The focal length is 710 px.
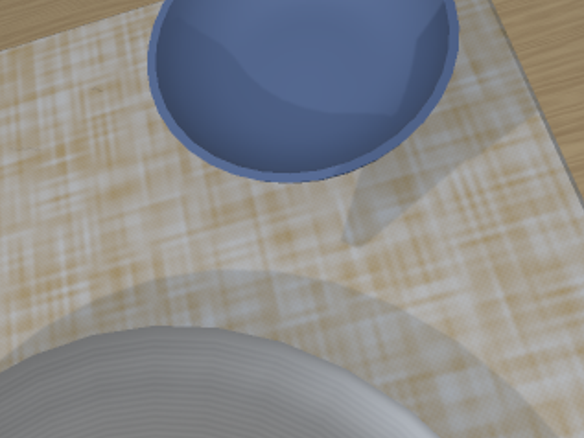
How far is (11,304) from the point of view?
23.8 cm

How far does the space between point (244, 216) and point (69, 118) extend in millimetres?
80

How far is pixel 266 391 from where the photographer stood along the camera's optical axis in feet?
0.662

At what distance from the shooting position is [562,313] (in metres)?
0.209

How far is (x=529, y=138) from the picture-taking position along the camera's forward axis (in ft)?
0.745

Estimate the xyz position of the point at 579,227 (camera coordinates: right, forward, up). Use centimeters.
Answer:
(8.5, 21.6, -0.2)

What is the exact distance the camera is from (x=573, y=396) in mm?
201

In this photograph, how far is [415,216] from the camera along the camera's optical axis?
8.86 inches

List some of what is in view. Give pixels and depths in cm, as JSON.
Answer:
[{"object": "bowl", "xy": [303, 48], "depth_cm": 24.8}]

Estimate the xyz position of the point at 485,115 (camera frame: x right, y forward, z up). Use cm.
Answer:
(6.3, 23.2, 3.4)

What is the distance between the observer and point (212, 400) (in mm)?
205

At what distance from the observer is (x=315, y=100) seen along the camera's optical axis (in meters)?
0.240
